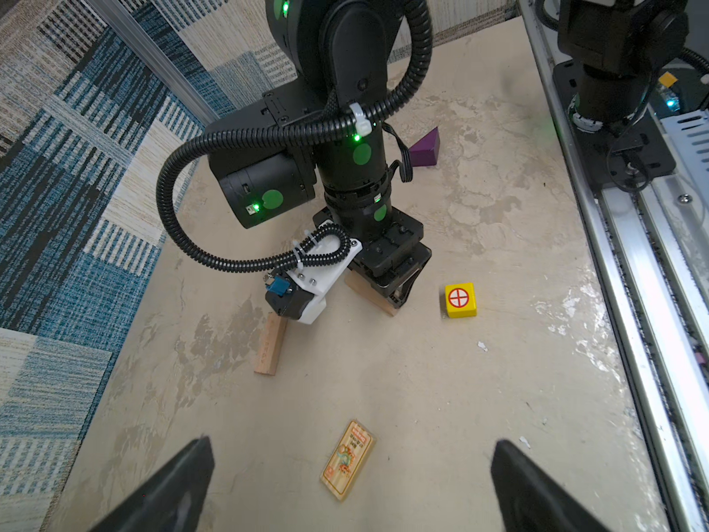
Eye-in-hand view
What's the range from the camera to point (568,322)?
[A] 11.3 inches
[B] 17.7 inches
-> [A]
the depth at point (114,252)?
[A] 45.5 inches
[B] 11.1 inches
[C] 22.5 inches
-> [C]
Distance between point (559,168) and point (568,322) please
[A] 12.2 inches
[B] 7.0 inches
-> [B]
